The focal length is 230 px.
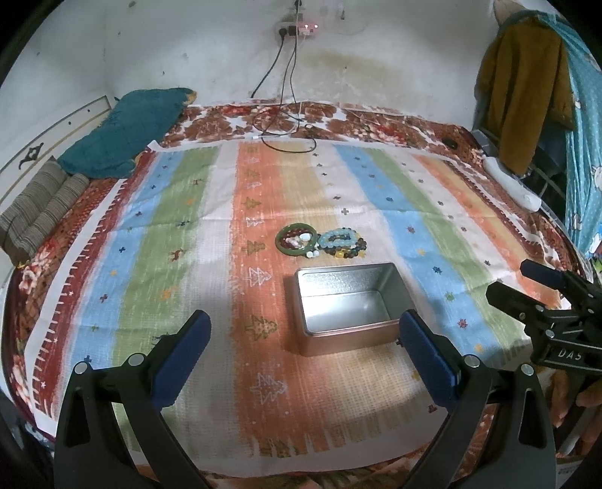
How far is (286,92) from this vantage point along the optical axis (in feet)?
2.96

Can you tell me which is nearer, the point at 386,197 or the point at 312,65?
the point at 386,197

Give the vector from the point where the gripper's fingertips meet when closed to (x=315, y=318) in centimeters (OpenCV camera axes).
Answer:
(1.5, 6.1, 17.4)

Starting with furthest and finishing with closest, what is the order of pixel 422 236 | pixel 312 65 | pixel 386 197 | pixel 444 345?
pixel 312 65
pixel 386 197
pixel 422 236
pixel 444 345

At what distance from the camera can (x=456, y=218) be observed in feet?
1.75

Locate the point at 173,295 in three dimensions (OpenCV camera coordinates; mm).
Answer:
(-196, 70, 300)

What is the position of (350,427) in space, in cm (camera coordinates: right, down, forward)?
(5.2, 20.1, 19.9)

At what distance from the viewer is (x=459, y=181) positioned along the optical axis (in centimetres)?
72.9

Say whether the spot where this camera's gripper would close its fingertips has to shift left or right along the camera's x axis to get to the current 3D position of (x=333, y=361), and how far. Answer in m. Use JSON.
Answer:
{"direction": "right", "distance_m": 0.036}

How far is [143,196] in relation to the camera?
1.520ft

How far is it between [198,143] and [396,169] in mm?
674

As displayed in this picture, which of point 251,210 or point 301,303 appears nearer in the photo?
point 301,303

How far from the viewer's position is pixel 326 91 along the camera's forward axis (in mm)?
917

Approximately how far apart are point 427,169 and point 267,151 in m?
0.57

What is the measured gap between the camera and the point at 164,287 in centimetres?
30.7

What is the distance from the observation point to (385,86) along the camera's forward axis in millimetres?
910

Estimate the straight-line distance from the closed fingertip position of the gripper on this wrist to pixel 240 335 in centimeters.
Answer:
17.8

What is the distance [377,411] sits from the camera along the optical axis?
21.2 cm

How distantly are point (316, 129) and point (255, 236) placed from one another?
624mm

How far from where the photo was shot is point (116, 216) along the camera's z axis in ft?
1.33

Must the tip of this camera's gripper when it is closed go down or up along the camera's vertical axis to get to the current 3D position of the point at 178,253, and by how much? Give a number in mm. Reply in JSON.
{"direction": "up", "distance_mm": 25}

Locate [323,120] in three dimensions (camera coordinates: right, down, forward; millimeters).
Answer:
(77, -545, 876)

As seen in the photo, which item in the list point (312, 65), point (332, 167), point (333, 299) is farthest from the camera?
point (312, 65)

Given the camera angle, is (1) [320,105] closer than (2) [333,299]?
No

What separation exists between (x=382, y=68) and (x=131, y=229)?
1211 millimetres

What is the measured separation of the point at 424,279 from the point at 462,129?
1.17 m

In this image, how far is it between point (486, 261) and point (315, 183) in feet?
1.53
